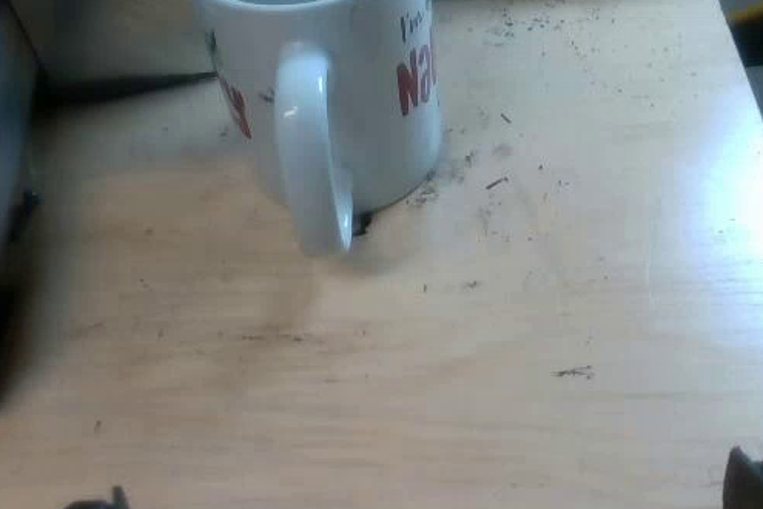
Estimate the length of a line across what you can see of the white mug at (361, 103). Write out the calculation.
Real span ≈ 7.8 cm
Opposite edges: (232, 114), (439, 97)
Span in the image = √((439 − 232)² + (114 − 97)²) = 208 px
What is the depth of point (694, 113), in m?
0.385
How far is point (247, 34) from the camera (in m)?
0.301
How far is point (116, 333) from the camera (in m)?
0.349
